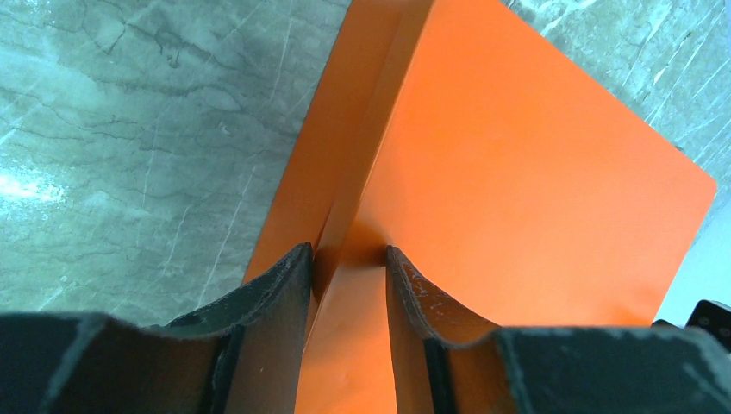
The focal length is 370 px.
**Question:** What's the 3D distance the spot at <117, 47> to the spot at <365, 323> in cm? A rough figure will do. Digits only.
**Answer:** 14

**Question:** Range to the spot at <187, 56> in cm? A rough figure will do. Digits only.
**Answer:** 14

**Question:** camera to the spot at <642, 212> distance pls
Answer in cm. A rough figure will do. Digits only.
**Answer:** 24

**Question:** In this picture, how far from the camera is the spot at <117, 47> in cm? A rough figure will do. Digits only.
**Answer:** 13

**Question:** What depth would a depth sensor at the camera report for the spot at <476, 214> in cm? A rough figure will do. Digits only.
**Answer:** 17

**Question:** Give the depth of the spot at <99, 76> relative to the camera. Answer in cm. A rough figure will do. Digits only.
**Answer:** 13

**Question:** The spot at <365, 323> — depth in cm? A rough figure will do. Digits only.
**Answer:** 16

